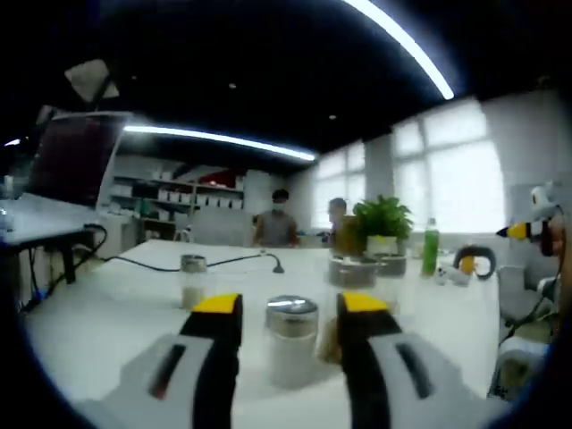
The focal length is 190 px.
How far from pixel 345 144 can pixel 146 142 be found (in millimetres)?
5297

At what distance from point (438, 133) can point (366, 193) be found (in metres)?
1.658

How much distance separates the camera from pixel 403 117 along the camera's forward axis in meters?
2.328

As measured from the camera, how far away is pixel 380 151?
287.6 centimetres

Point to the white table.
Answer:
(107, 313)

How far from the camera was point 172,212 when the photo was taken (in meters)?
4.355

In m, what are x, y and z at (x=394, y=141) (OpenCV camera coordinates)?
(1.708, -1.167, 2.591)

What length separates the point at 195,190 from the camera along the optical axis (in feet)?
15.037

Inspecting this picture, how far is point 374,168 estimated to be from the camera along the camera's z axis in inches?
117.70

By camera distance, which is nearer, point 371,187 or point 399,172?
point 399,172

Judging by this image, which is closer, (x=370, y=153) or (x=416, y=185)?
(x=416, y=185)

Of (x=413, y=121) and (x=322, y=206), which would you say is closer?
(x=413, y=121)

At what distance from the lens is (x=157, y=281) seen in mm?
319

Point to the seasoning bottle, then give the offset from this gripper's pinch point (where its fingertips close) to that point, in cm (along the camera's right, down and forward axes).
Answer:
(291, 340), offset (0.3, 5.7, 0.6)

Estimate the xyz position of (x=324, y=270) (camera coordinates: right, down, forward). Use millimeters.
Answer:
(127, 221, 677)

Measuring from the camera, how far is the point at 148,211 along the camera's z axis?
116.93 inches

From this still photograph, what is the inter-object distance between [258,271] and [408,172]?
2.686 m

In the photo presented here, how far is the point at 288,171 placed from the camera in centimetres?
606.5

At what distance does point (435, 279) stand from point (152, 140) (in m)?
5.858
